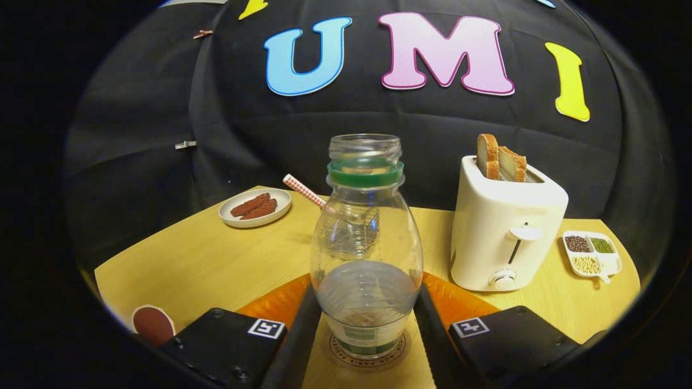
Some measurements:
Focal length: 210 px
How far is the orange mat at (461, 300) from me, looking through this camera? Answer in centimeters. 8.9
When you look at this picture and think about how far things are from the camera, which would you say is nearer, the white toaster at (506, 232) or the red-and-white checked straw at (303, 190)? white toaster
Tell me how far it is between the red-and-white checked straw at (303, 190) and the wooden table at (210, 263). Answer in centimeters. 24.6
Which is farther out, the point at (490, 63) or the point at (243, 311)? point at (490, 63)
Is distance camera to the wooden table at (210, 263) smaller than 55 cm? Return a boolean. true
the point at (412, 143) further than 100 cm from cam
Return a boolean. false
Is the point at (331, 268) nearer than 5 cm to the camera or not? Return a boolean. false
